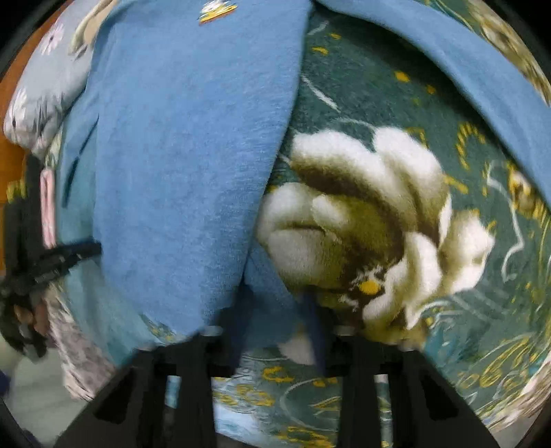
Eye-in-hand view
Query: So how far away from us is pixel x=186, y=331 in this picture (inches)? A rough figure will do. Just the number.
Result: 6
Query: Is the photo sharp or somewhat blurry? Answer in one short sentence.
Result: The photo is somewhat blurry.
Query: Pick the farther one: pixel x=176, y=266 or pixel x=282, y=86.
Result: pixel x=176, y=266
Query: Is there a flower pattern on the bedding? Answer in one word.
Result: Yes
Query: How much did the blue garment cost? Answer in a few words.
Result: Can't tell from the photo.
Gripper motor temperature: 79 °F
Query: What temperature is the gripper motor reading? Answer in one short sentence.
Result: The gripper motor reads 79 °F.
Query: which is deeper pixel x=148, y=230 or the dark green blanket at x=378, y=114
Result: pixel x=148, y=230
